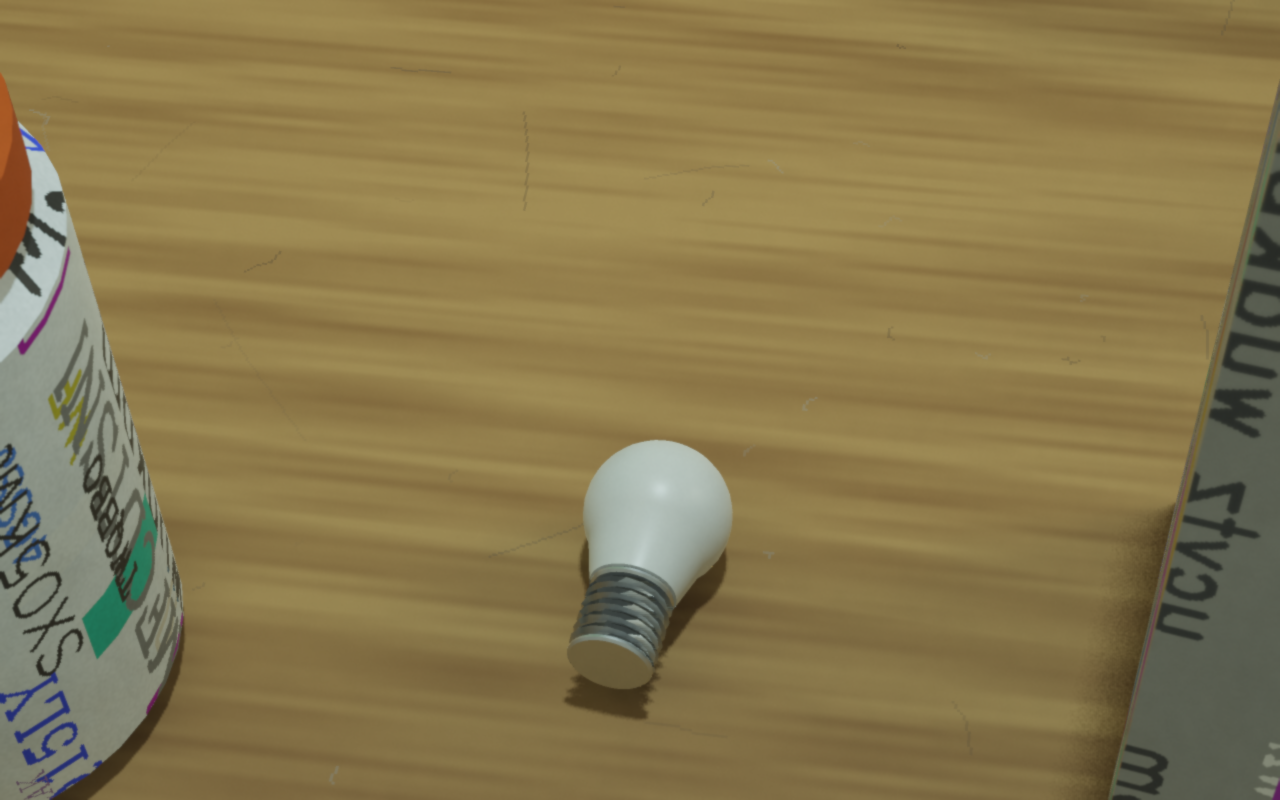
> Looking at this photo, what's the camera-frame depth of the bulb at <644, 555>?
about 36.1 cm
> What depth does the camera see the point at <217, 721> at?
about 36.6 cm
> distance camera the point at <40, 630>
about 32.6 cm
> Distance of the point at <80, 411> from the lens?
about 31.5 cm
